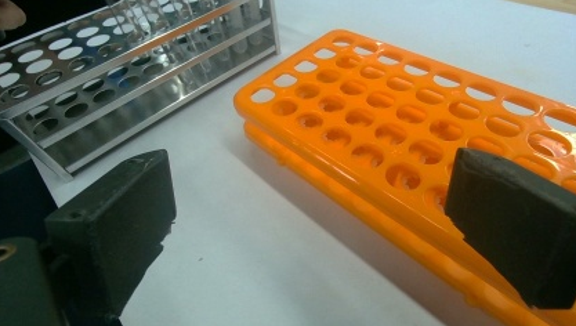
- For my depth test, please say which of the spot at (x=131, y=246) and the orange rack @ (x=381, y=129) is the farther object.
- the orange rack @ (x=381, y=129)
- dist the orange rack @ (x=381, y=129) to the spot at (x=573, y=158)?
- 3.8 inches
- Estimate depth: the spot at (x=209, y=256).
- 7.5 inches
- How far from the camera would you say the spot at (x=510, y=102) is?
- 7.4 inches
- Camera distance of the spot at (x=158, y=109)?
- 10.7 inches
- How far back from the lens is the spot at (x=336, y=145)?
- 7.1 inches
